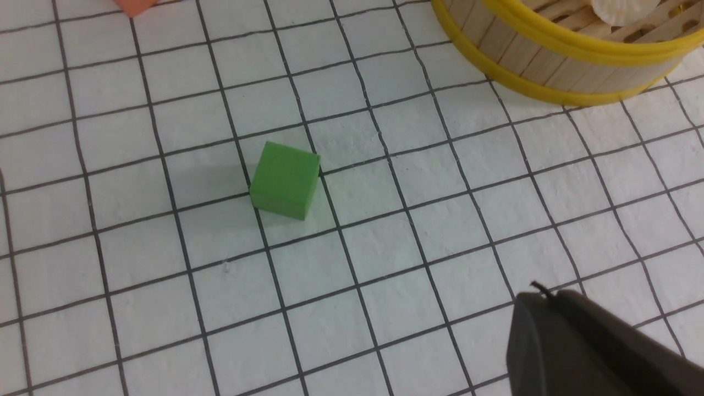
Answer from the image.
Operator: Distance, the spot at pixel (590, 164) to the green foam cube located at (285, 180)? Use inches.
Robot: 9 inches.
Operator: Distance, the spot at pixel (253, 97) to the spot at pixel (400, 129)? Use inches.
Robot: 4 inches.
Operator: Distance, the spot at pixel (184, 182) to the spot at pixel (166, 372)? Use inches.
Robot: 5 inches.
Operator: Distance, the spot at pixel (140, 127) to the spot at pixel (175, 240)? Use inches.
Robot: 3 inches.
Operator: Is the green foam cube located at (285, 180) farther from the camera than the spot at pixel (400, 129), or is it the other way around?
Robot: The spot at pixel (400, 129).
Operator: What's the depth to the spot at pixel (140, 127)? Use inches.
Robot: 13 inches.
